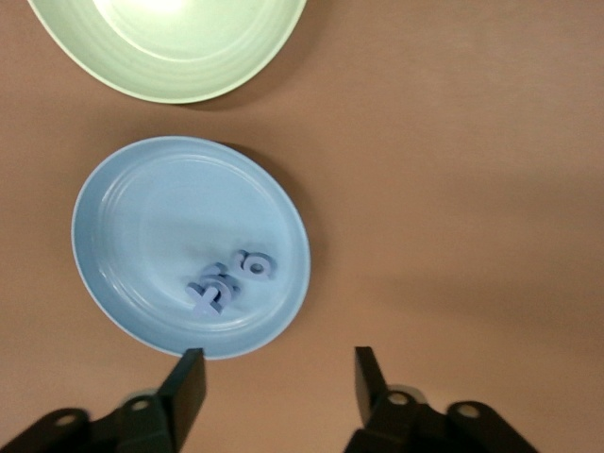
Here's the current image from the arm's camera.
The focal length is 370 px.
For a student exercise: find the displacement, in the gripper frame, from the fingertips to the blue plate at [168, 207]. Give it in cm. Answer: 10.1 left, 6.0 up, 14.9 forward
